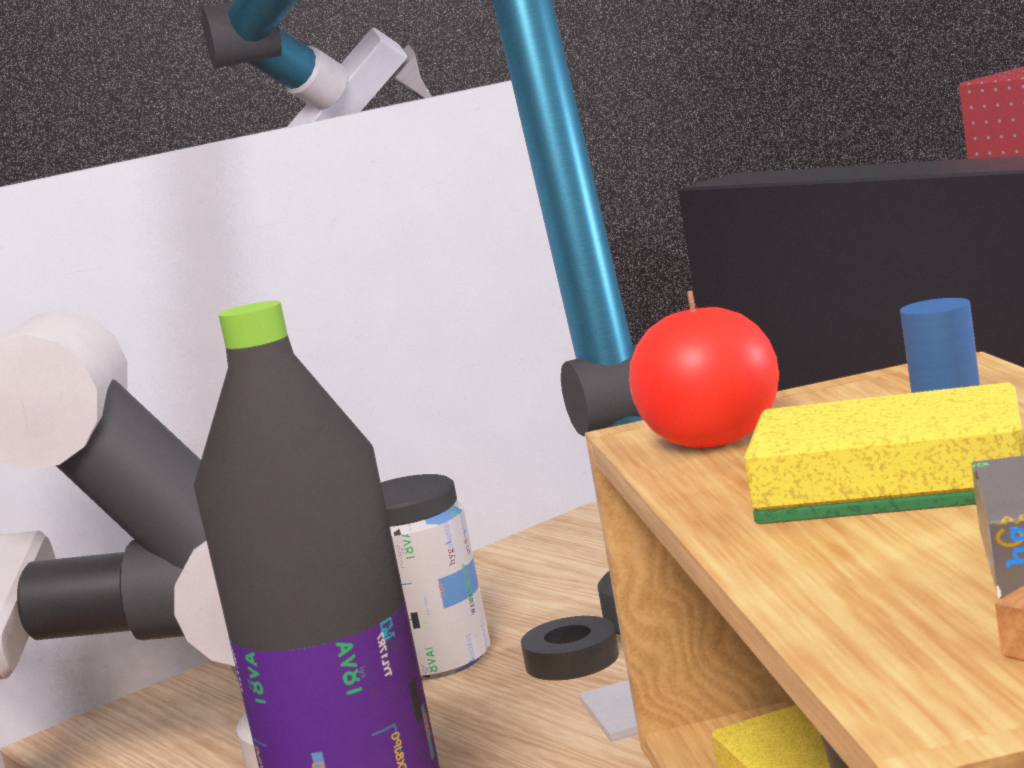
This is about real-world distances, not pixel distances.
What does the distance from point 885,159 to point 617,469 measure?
2901 millimetres

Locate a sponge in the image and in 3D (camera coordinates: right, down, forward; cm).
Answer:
(878, 453), at (15.3, 2.9, 67.8)

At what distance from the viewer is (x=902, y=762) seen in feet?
1.538

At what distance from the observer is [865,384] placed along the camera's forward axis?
900 mm

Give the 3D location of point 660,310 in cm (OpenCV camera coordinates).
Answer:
(32.8, -16.2, 358.7)

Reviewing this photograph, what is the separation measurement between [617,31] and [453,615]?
254.3cm

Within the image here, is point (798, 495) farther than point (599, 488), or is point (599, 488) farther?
point (599, 488)

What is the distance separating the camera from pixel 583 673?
1.064 metres

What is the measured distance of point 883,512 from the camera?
68.4 centimetres

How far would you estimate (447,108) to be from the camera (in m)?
1.325

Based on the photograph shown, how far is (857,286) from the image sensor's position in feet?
7.240

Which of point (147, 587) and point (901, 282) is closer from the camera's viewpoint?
point (147, 587)

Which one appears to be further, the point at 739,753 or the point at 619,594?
the point at 619,594

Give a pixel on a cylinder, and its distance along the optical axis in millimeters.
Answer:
(940, 344), 776 millimeters

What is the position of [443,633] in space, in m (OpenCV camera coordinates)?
(-0.046, 0.168, 1.097)

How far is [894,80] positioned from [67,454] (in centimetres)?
291.2

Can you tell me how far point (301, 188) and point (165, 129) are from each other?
2.266 metres

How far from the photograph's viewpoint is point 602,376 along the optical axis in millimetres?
1079

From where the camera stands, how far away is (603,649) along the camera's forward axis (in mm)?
1069
